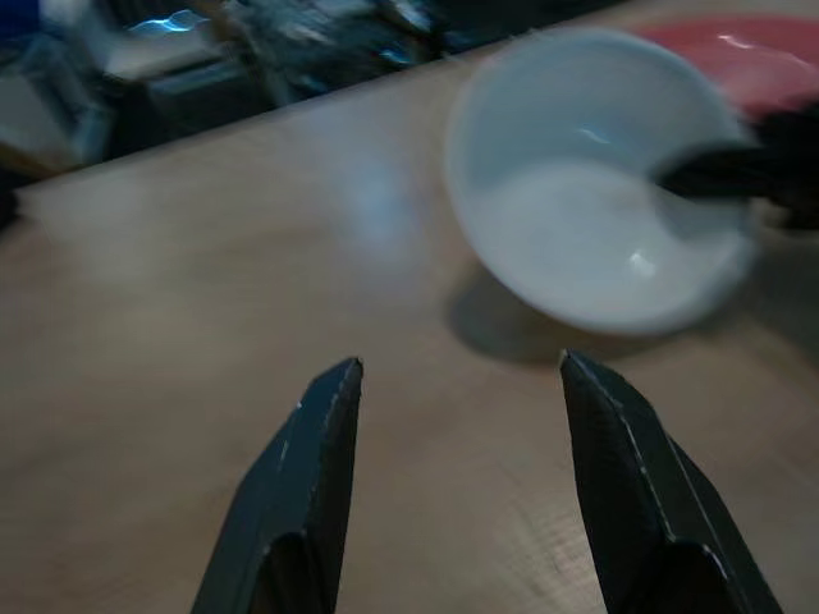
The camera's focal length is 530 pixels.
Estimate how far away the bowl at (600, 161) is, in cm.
24.7
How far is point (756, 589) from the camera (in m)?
0.06
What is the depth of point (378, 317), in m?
0.28
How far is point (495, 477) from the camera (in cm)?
20.4
